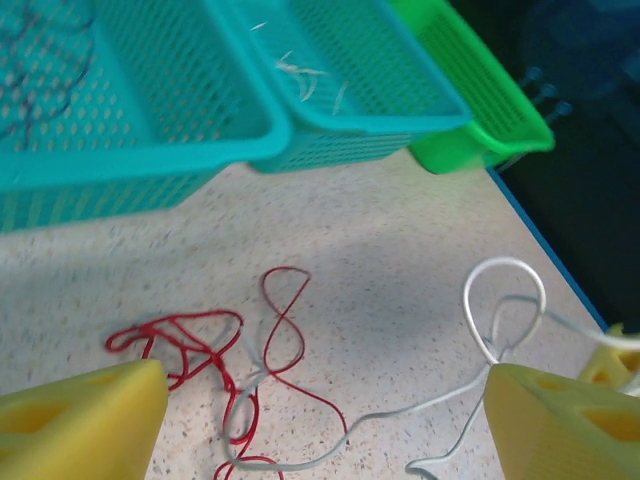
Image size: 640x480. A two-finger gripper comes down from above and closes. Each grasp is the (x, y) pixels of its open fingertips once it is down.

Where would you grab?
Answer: [[518, 286], [548, 339]]

